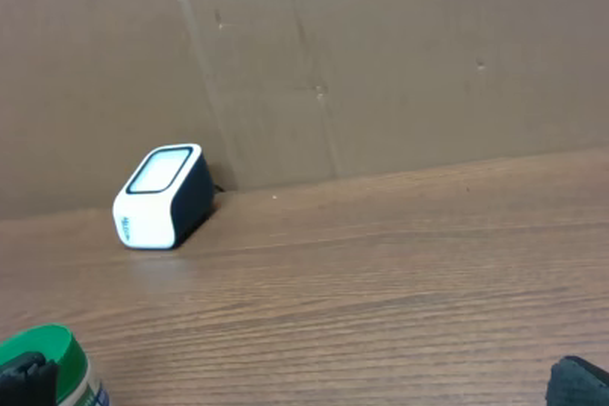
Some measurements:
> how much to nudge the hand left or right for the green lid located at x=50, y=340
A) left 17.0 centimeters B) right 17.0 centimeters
A) left 17.0 centimeters
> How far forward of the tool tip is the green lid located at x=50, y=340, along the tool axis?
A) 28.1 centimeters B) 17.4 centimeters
B) 17.4 centimeters
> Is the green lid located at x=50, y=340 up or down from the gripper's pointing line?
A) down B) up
A) down
